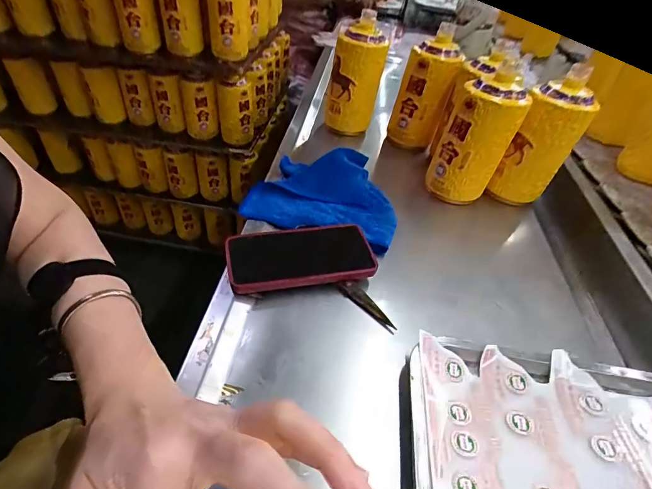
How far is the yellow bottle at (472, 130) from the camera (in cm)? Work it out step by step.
Edge pixels: (518, 55), (446, 202)
True size ≈ 23.9 cm
Size in the image = √((518 − 446)² + (202 − 55)²) = 164 px
Focal length ≈ 370 px
Distance from the camera = focal length × true size ÷ size in the image = 370 × 23.9 ÷ 164 = 53.9 cm
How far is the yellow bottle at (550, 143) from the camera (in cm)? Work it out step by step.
Edge pixels: (587, 64), (501, 201)
True size ≈ 24.0 cm
Size in the image = √((587 − 501)² + (201 − 64)²) = 162 px
Distance from the camera = focal length × true size ÷ size in the image = 370 × 24.0 ÷ 162 = 54.8 cm
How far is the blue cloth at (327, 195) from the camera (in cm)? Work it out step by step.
Edge pixels: (250, 188), (395, 229)
True size ≈ 21.4 cm
Size in the image = √((395 − 250)² + (229 − 188)²) = 151 px
Distance from the camera = focal length × true size ÷ size in the image = 370 × 21.4 ÷ 151 = 52.4 cm
